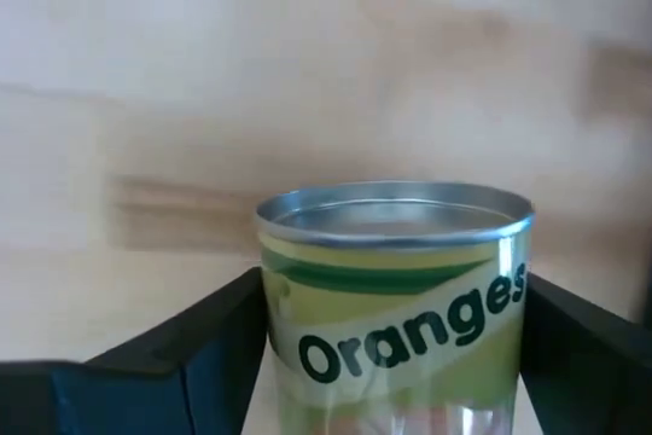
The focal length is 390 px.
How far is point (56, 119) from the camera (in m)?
0.10
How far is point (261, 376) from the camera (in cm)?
12.0
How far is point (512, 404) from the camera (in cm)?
8.5
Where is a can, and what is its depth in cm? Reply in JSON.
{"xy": [395, 270], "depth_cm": 6.8}
